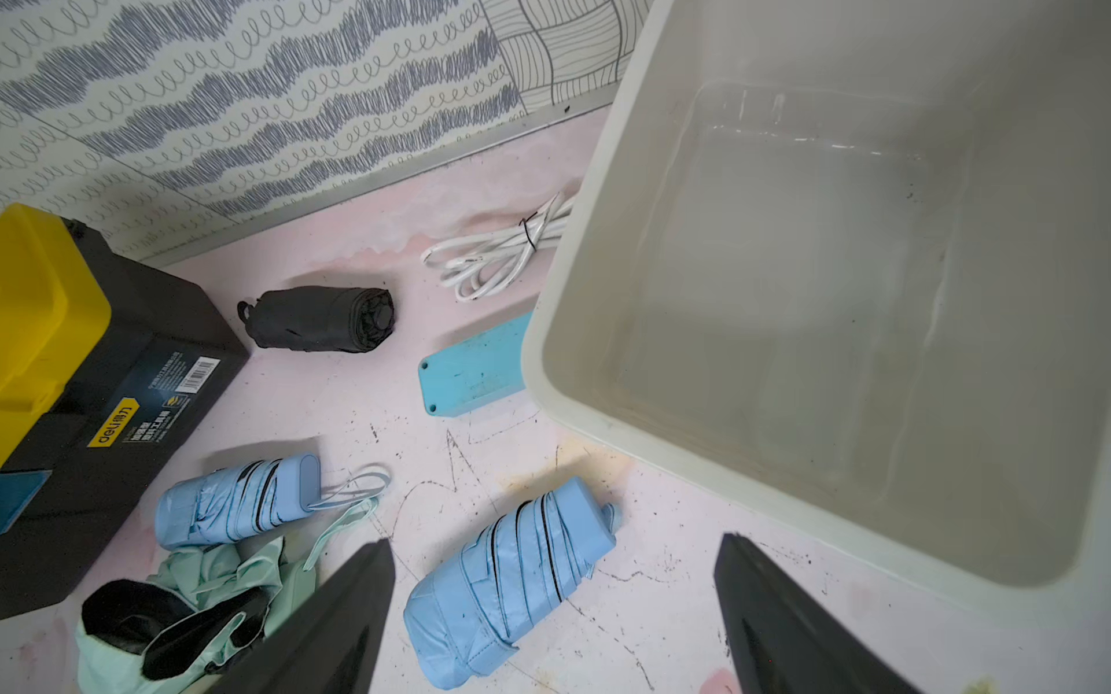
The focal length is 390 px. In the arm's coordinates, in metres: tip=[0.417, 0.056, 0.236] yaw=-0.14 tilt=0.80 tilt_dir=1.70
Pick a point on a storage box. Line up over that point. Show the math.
Storage box: at (542, 361)
Where the gripper would land: (626, 501)
Gap right in the picture ≈ -0.024 m
Gap up in the picture ≈ 0.066 m
Picture right, in the arm's axes = (cos(yaw), sin(yaw)) = (cos(-0.14), sin(-0.14)) = (0.990, -0.140)
Picture up, in the arm's axes = (-sin(yaw), cos(yaw)) = (0.140, 0.990)
Move = gap right × picture right + gap up × picture up = -0.024 × (0.990, -0.140) + 0.066 × (0.140, 0.990) = (-0.015, 0.069) m
Goal = tip + move = (0.417, 0.056) + (-0.015, 0.069) = (0.402, 0.125) m
Length of the move = √((-0.015)² + 0.069²) = 0.071 m
Already lined up (within 0.02 m)? 0.071 ≥ 0.02, so no
